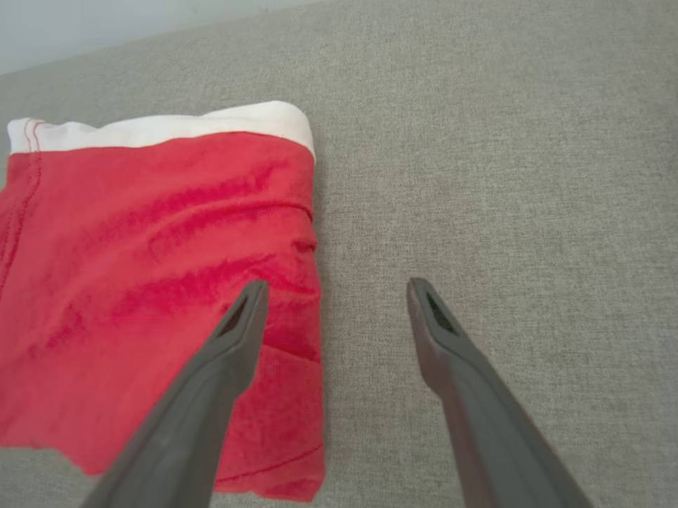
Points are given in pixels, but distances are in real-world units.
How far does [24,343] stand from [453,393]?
7.23 inches

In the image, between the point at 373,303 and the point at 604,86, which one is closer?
the point at 373,303

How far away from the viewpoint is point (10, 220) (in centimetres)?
17.3

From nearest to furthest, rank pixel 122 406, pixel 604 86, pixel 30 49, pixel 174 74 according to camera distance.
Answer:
pixel 122 406 → pixel 604 86 → pixel 174 74 → pixel 30 49

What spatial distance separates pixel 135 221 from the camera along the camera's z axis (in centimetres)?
16.3

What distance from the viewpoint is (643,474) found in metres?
0.117

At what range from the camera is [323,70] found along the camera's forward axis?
0.795ft

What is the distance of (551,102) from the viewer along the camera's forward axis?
18.9 cm

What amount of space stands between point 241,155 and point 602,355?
0.588 feet

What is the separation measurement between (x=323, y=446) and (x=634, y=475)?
0.122m

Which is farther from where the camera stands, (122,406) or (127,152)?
(127,152)

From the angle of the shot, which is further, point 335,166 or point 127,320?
point 335,166

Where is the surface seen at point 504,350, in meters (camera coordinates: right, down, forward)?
(0.071, 0.041, 0.144)

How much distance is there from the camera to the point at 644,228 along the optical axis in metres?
0.150

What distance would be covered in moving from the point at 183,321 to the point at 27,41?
631 mm

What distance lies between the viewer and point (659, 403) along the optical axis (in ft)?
0.407

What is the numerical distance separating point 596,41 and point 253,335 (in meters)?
0.256

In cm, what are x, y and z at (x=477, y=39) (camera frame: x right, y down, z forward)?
(8.8, -13.6, 22.4)

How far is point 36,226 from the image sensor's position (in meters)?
0.170

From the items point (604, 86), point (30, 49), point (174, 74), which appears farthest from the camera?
point (30, 49)

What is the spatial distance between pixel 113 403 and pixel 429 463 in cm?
13.2

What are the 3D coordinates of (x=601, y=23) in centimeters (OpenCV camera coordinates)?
(16.1, -14.2, 21.0)

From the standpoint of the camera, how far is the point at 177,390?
0.228ft
